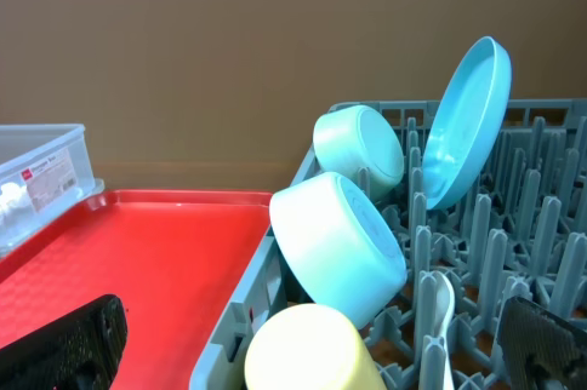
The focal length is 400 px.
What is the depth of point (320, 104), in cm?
60.2
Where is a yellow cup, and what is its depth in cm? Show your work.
Location: (307, 354)
Edge pixels: (250, 347), (365, 347)
Size in pixels = 365 - 250 = 115 px
Real size: about 5.5 cm
Distance from the camera = focal length * real size / size in pixels = 400 * 5.5 / 115 = 19.1 cm
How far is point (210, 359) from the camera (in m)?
0.191
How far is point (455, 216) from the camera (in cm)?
43.2
